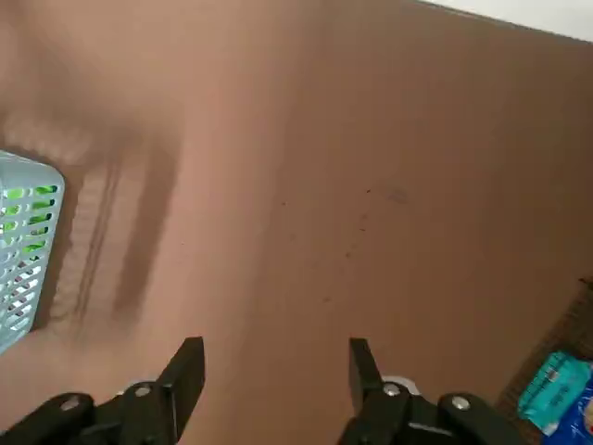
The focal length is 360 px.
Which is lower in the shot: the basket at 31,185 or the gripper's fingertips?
The gripper's fingertips
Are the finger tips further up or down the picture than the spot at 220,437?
Up
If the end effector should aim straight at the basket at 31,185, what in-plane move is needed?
Left: 29.7 cm and up: 6.9 cm
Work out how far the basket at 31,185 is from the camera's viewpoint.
About 40.7 cm
